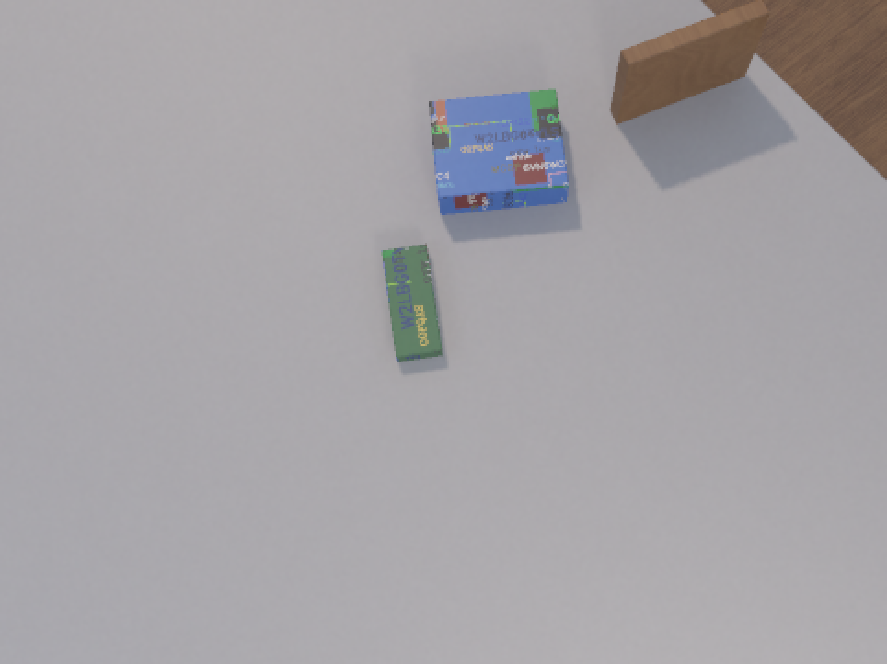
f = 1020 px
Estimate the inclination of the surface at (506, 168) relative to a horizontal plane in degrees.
0

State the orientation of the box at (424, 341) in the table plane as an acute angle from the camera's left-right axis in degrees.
82

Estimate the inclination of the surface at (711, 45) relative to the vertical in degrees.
1

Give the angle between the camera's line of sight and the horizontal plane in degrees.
71

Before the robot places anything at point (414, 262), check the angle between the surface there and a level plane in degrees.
0

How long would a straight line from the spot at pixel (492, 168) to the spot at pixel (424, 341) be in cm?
12

